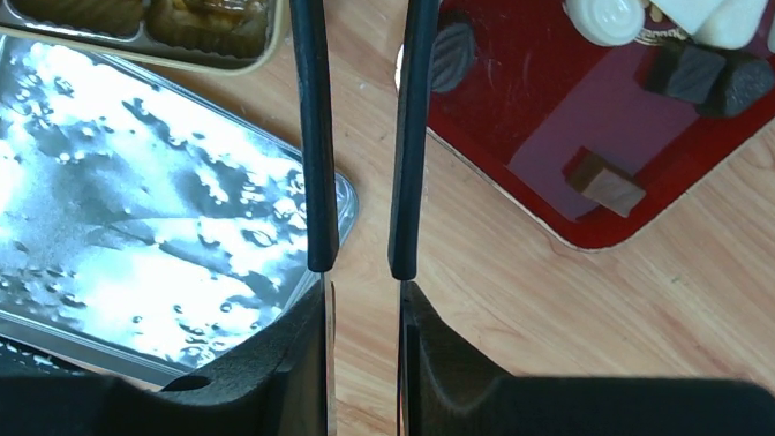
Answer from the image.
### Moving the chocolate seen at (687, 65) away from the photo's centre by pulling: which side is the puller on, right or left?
Right.

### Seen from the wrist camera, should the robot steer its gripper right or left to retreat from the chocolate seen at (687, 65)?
Left.

